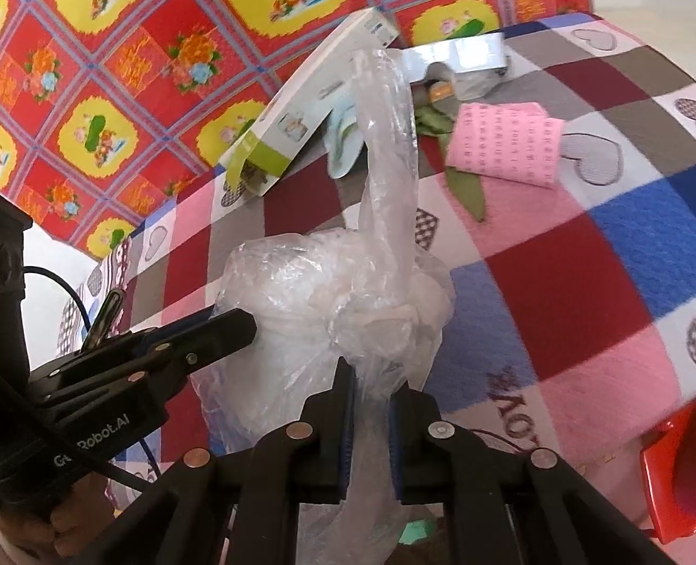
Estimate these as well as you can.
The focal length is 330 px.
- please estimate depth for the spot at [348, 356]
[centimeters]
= 11.5
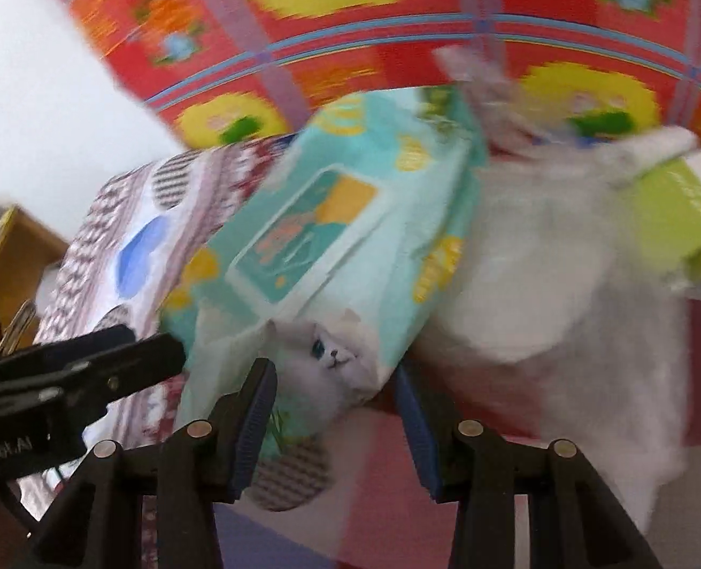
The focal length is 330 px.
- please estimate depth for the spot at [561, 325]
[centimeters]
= 13.1
